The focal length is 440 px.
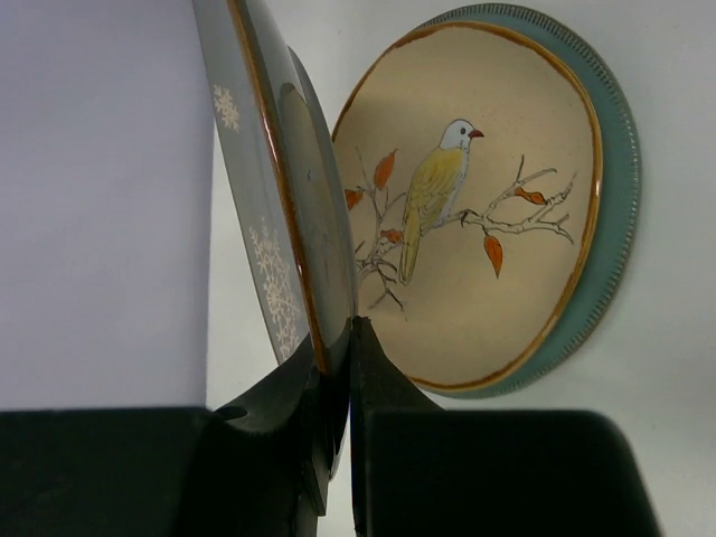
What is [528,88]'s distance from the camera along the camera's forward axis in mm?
209

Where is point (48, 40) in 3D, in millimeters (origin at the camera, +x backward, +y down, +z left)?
(-450, -238, 321)

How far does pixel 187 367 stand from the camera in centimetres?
61.6

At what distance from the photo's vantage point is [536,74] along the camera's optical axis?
0.669 feet

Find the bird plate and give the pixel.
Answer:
(492, 224)

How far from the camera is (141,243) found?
1.790 ft

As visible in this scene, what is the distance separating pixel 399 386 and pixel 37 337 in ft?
1.825

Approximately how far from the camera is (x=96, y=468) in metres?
0.031

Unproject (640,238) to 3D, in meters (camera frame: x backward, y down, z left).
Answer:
(-0.190, -0.014, -0.121)

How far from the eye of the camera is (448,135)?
0.830 feet

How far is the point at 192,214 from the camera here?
0.578m

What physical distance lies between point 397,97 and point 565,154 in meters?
0.118

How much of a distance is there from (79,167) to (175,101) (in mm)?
135

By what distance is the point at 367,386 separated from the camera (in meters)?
0.088

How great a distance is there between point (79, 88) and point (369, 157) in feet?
1.232

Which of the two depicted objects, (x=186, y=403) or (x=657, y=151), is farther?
(x=186, y=403)

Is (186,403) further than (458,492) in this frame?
Yes

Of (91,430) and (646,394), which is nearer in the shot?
(91,430)
